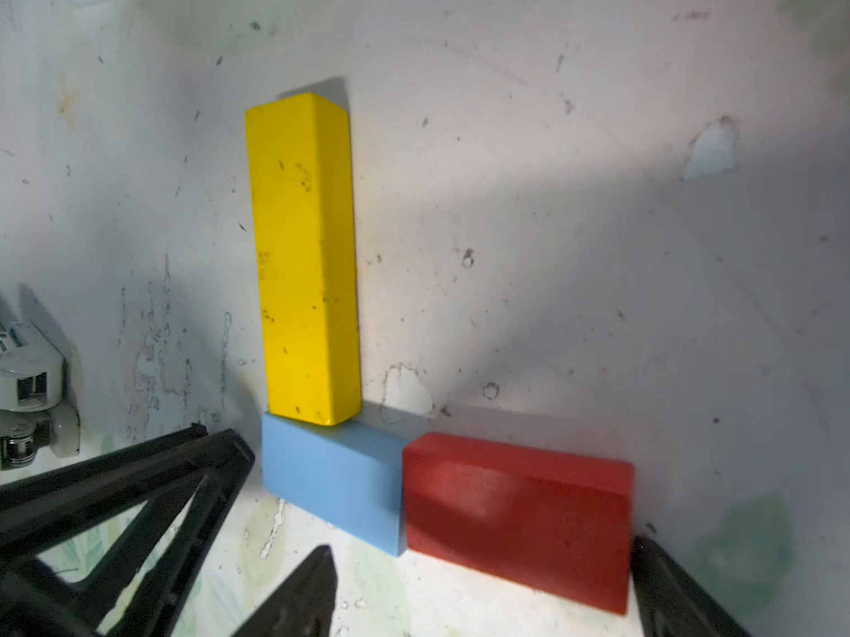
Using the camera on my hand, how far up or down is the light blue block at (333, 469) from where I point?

up 0.2 cm

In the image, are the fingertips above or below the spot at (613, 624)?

above

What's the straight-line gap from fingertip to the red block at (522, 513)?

1.7 cm

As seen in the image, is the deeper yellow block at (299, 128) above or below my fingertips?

above

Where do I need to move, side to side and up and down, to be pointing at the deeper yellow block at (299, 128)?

left 4.9 cm, up 9.0 cm

